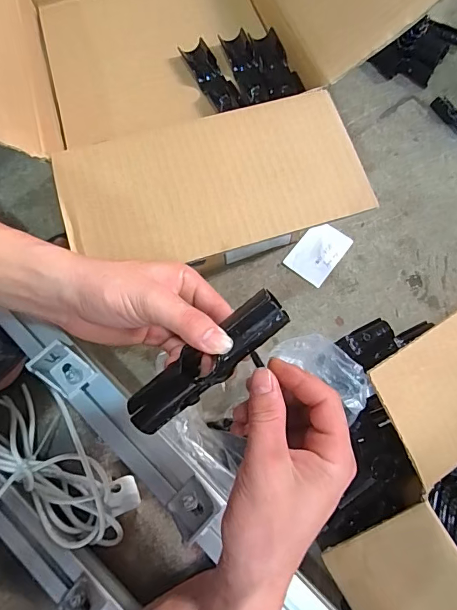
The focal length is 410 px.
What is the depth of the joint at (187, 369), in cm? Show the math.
Endpoints: (130, 421), (281, 305)
Real size ≈ 13.7 cm
Size in the image = √((281 - 130)² + (421 - 305)²) = 190 px
Distance = focal length × real size / size in the image = 410 × 13.7 / 190 = 29.6 cm
